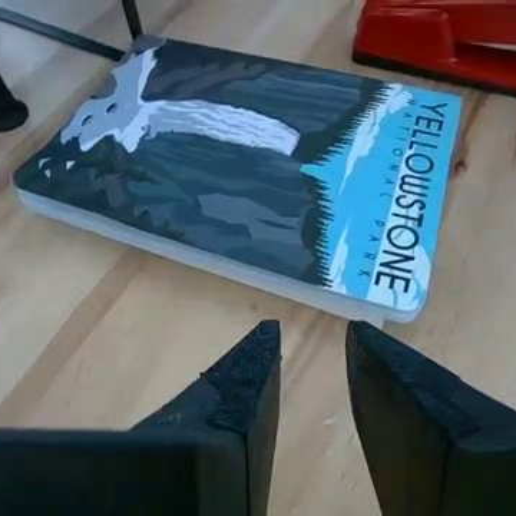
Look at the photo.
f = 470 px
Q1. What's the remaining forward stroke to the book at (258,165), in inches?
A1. 6.2 inches

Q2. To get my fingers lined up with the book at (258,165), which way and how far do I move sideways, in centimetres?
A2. Left 1.0 centimetres

